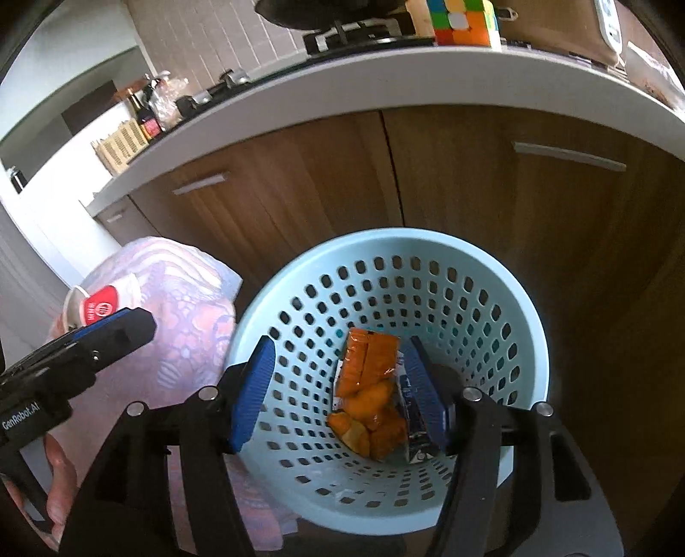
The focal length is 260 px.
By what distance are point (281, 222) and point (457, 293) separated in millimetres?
274

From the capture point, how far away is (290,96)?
210 millimetres

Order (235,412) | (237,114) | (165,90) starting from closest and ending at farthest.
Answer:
(235,412) → (237,114) → (165,90)

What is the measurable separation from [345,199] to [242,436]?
0.298 metres

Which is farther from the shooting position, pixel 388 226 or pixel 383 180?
pixel 388 226

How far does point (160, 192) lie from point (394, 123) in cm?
44.7

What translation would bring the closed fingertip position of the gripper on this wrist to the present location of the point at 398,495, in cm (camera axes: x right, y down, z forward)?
(4.6, 14.2, 3.1)

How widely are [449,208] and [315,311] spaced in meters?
0.199

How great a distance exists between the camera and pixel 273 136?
0.881ft

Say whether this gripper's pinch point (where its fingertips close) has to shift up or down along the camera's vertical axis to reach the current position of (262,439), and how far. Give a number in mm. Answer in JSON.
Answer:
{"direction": "down", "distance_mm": 101}

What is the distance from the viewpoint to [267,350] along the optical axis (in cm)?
10.8

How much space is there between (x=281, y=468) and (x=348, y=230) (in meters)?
0.302

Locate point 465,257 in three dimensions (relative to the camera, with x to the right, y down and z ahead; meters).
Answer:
(0.113, -0.020, 0.223)

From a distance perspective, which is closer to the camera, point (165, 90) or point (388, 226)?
point (388, 226)

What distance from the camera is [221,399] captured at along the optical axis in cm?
7.3

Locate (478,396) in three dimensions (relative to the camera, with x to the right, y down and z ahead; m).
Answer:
(0.044, 0.038, 0.071)

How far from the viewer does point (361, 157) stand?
266mm

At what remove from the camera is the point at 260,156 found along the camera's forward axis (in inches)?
11.70

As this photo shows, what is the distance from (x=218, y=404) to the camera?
70 millimetres

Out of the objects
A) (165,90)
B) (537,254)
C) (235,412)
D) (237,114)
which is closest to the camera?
(235,412)

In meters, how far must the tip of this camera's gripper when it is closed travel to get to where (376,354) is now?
0.245

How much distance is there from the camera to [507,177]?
22.2 cm

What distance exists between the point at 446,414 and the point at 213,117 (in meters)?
0.347

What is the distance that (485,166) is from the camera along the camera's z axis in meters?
0.224

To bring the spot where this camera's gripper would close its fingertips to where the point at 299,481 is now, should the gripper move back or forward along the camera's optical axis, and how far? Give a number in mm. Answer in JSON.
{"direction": "forward", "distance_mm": 33}

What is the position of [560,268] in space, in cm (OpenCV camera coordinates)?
(31.1, -1.4, 28.1)

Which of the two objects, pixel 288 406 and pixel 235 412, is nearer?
pixel 235 412
